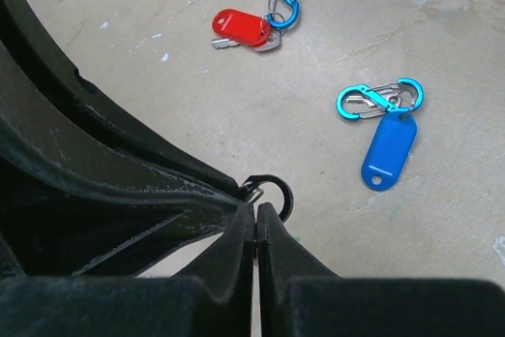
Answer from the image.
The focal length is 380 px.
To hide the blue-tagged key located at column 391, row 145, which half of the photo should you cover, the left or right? Right.
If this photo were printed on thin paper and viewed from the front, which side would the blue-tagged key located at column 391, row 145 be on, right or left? Right.
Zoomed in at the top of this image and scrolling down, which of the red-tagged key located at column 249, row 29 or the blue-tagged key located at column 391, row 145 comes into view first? The red-tagged key.
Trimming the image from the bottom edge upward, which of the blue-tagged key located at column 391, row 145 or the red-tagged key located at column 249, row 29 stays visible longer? The red-tagged key.
